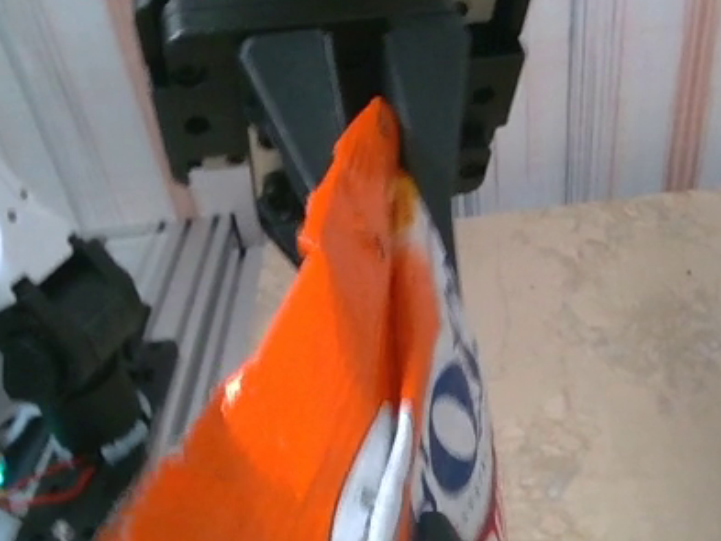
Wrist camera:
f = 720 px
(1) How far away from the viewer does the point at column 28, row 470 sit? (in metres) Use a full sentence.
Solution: The camera sees the point at column 28, row 470 at a depth of 0.504 m.
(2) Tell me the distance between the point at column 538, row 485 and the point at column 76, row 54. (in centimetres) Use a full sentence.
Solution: In the real scene, the point at column 538, row 485 and the point at column 76, row 54 are separated by 56.7 cm, point to point.
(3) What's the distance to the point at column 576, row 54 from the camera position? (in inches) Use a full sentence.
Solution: From where the picture was taken, the point at column 576, row 54 is about 27.1 in away.
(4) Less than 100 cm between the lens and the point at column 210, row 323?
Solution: yes
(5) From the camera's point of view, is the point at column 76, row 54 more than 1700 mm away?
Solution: no
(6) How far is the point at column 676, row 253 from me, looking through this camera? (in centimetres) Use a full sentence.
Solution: The estimated depth of the point at column 676, row 253 from the camera is 61.2 cm.
